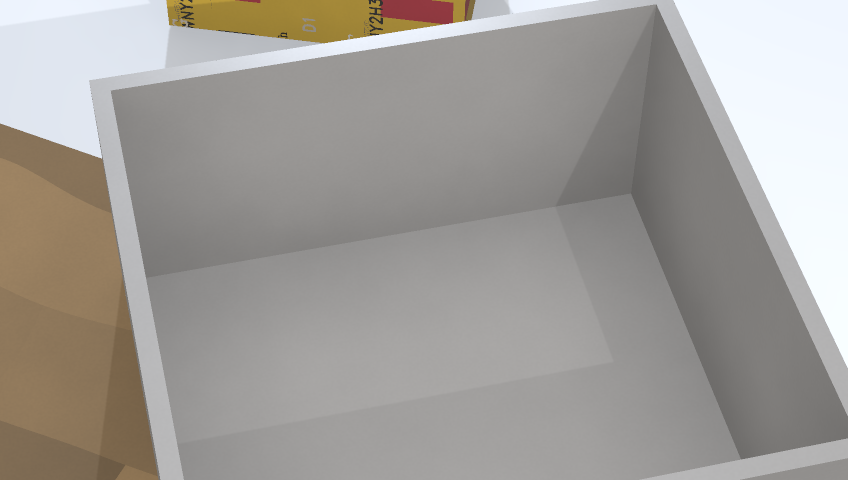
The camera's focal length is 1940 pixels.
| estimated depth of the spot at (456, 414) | 48cm |
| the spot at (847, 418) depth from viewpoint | 40cm |
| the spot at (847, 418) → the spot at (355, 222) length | 16cm |
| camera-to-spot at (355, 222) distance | 52cm |
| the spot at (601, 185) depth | 53cm |
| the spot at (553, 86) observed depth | 49cm |
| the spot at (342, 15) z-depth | 56cm |
